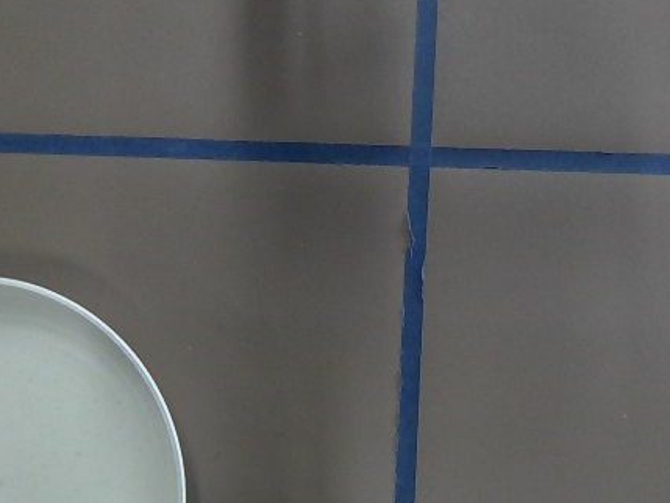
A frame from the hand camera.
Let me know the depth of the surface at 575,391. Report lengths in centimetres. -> 34.0
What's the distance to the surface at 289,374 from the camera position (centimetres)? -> 35.7
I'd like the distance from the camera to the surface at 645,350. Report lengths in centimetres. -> 33.7
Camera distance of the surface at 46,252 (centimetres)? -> 37.7
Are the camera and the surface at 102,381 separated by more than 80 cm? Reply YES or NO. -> NO.
